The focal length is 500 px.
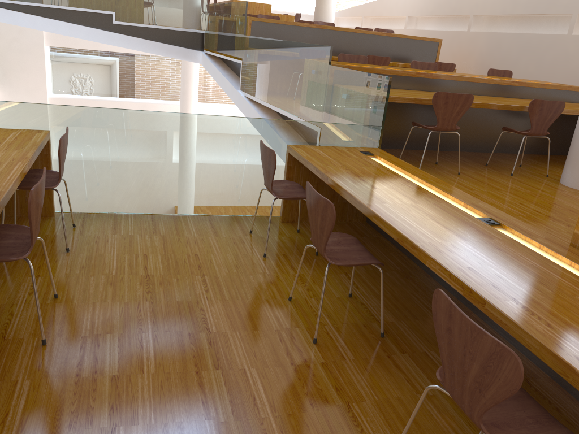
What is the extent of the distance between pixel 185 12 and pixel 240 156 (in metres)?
6.48

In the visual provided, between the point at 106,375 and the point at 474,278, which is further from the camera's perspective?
the point at 106,375

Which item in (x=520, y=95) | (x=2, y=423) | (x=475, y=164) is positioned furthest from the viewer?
(x=520, y=95)

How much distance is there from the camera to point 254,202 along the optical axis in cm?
391

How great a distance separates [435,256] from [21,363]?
1723mm

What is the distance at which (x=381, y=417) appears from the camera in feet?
6.41

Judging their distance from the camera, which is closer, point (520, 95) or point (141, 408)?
point (141, 408)

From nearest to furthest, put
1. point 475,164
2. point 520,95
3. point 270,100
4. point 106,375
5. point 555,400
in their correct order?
point 106,375, point 555,400, point 475,164, point 520,95, point 270,100

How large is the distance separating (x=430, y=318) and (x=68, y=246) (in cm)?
220

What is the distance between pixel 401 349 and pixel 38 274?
6.44 feet

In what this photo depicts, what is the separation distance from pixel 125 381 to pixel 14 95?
12.9m

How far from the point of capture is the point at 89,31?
8815 millimetres

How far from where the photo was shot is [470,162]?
4956 millimetres

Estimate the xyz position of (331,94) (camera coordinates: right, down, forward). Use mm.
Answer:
(391, -1156, 4712)

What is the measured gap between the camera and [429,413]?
6.57ft

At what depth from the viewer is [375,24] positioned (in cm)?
1224

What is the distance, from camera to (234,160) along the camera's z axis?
148 inches

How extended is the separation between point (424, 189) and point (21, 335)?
2.20 meters

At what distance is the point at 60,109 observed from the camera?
133 inches

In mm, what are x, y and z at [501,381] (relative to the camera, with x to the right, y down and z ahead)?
(531, 414, 1258)

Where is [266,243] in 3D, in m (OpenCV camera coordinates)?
(-0.15, 0.17, 3.23)

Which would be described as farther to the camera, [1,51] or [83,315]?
[1,51]

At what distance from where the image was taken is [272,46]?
609 centimetres
